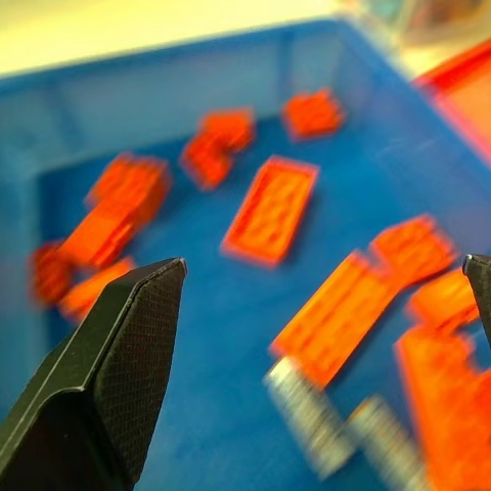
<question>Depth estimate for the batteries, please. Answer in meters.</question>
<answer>0.165</answer>
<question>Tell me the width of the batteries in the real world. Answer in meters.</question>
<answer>0.019</answer>
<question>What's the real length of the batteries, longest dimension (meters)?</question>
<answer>0.049</answer>
